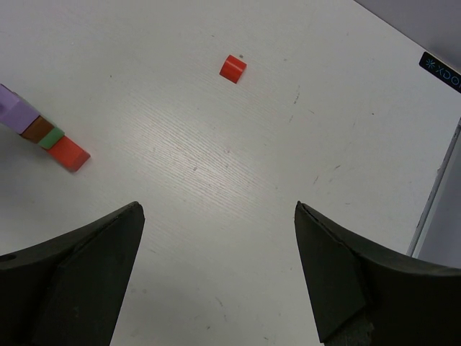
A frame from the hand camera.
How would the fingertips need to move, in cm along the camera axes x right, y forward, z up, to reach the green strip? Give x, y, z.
(-21.2, 19.7, 6.9)
